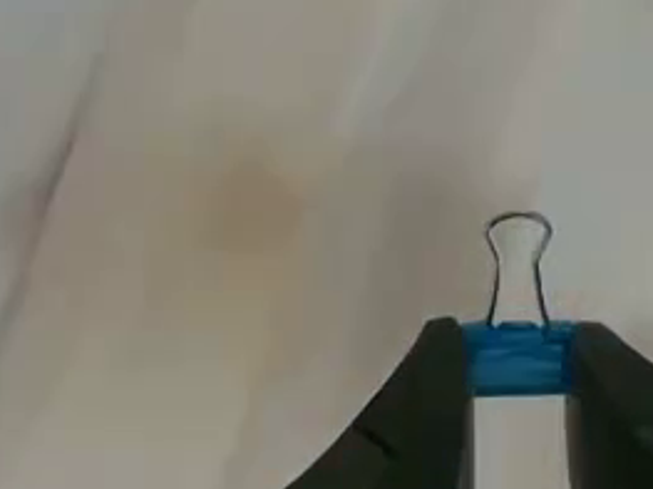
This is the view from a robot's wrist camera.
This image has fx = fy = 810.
the blue binder clip at (517, 356) depth (metres): 0.097
the spot at (597, 485) distance from lens (metres): 0.085
which farther the spot at (356, 455) vs the spot at (453, 120): spot at (453, 120)
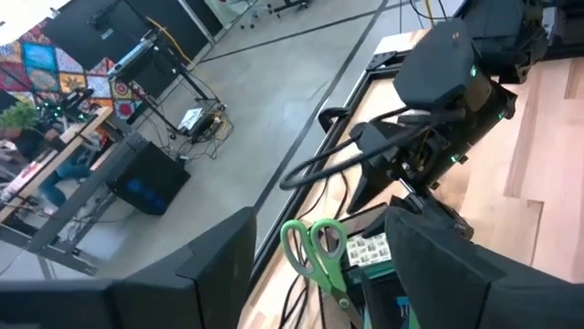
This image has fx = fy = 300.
the spot at (102, 205) depth (metres): 2.882
the green-handled scissors at (314, 251) distance from lens (metres): 0.336
which farther the spot at (73, 193) vs the spot at (208, 316): spot at (73, 193)
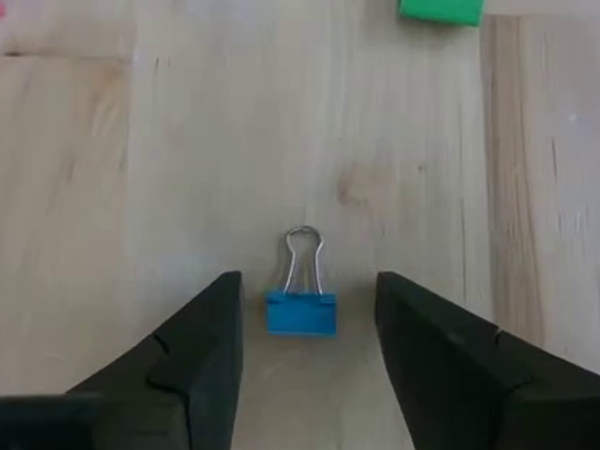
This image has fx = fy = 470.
the blue binder clip at (302, 308) depth (metres): 0.105
the spot at (503, 388) distance from lens (metres): 0.063
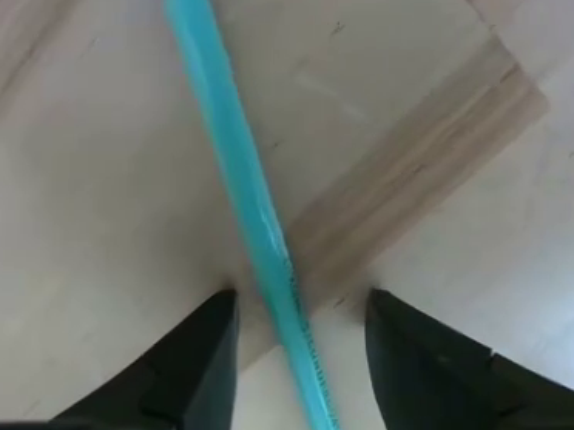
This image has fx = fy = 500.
the spot at (318, 97) depth (metres): 0.095
the teal pen at (241, 215) distance from lens (metres): 0.101
